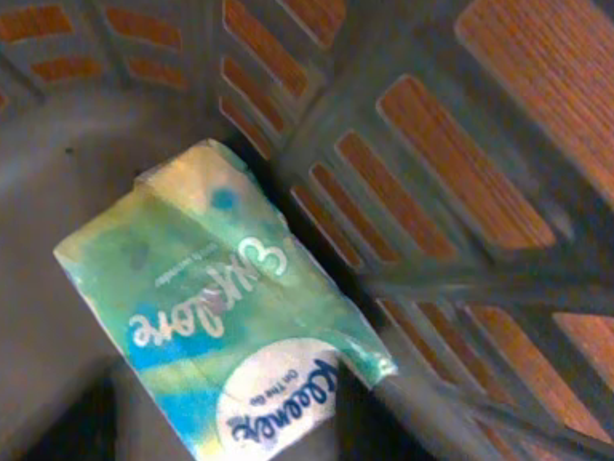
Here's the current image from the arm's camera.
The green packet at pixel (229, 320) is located 1.4 inches from the end effector's fingertips.
